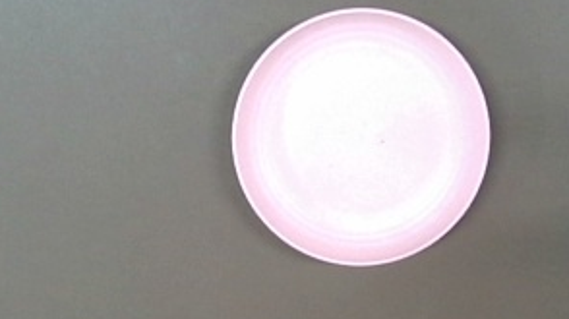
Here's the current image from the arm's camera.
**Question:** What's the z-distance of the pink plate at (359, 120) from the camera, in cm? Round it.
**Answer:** 59

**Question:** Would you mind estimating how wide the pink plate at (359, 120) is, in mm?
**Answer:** 196

